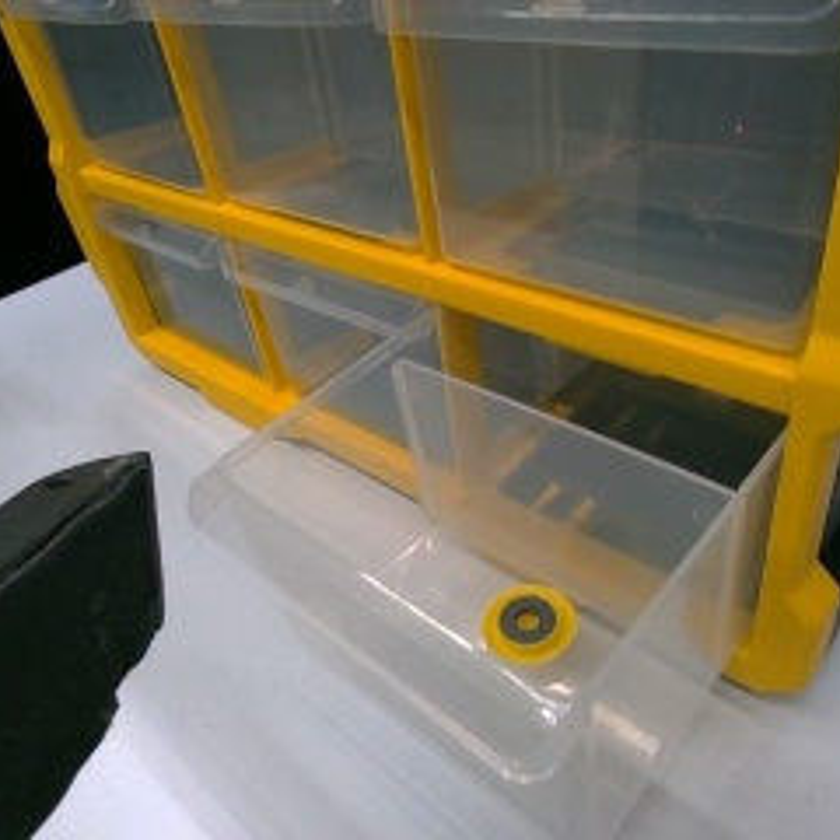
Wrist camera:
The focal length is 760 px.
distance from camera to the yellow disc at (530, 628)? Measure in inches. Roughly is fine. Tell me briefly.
Looks like 9 in.
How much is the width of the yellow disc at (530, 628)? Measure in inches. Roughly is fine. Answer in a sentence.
I'd estimate 1 in.
